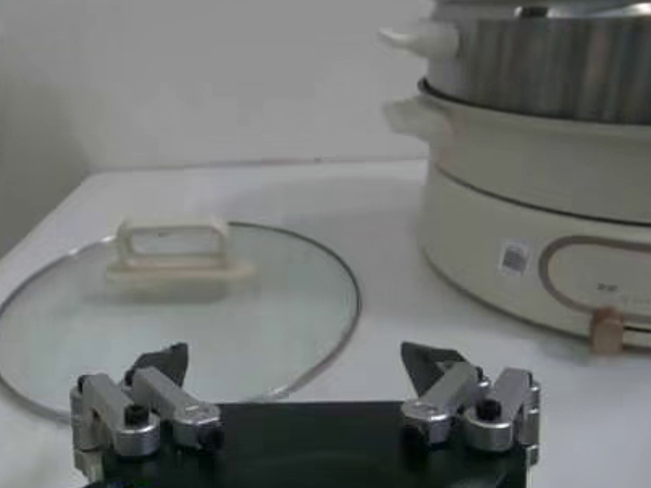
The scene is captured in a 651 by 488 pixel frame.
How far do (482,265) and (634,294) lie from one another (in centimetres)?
9.0

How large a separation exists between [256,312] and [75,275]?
0.579 feet

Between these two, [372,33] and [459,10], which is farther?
[372,33]

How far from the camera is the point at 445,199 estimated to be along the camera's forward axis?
1.337 feet

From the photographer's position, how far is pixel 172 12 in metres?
0.65

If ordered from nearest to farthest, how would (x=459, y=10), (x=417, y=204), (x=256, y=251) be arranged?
(x=459, y=10)
(x=256, y=251)
(x=417, y=204)

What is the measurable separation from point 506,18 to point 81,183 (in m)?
0.61

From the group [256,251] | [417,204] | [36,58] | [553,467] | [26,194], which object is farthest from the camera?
[26,194]

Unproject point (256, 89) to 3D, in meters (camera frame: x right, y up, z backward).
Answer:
(-0.094, 0.206, -0.703)

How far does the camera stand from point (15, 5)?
63.0 cm

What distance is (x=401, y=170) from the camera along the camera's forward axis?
27.71 inches

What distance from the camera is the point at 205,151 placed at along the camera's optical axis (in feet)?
2.39

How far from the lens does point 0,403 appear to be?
1.003 feet

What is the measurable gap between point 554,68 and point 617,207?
3.38 inches

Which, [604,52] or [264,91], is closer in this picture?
[604,52]

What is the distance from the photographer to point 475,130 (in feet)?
1.17

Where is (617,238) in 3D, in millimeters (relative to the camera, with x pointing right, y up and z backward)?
(165, 4, -324)

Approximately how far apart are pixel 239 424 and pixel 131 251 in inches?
10.58

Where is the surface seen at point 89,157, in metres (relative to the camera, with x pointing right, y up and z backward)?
(-0.334, 0.122, -0.717)

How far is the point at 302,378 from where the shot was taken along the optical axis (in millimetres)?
335

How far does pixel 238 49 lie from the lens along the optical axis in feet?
2.23

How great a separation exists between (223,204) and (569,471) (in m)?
0.43

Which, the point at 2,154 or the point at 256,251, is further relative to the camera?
the point at 2,154
